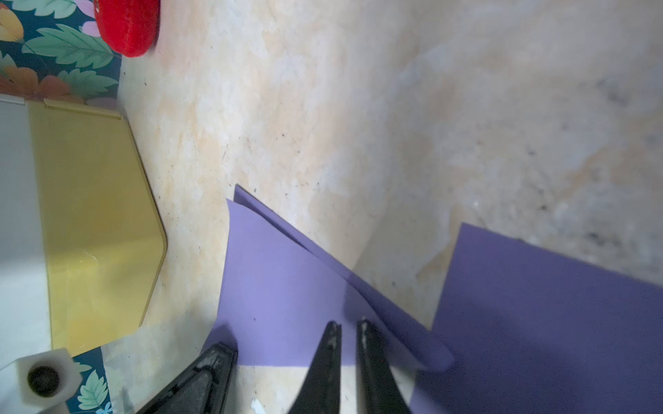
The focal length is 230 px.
Question: If I want the fingers aimed exactly at the orange plush toy located at (x=127, y=19), how do I shift them without going forward?
A: 18.2 cm to the right, 12.8 cm down
B: 18.2 cm to the left, 12.8 cm up
C: 18.2 cm to the right, 12.8 cm up
D: 18.2 cm to the left, 12.8 cm down
Answer: B

Question: how much further forward from the jaw tips to the orange plush toy located at (x=127, y=19)
A: 41.9 cm
B: 65.3 cm
C: 17.2 cm
D: 26.9 cm
Answer: C

